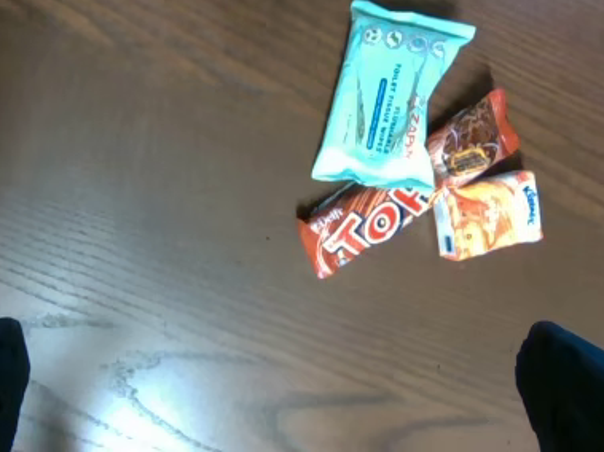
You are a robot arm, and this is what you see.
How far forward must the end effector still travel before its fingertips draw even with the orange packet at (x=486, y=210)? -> ~0.249 m
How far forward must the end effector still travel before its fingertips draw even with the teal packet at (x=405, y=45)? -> ~0.276 m
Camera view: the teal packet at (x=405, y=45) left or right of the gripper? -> Right
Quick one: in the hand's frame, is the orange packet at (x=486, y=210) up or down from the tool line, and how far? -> 0.120 m down
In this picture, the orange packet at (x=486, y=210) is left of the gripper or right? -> Right
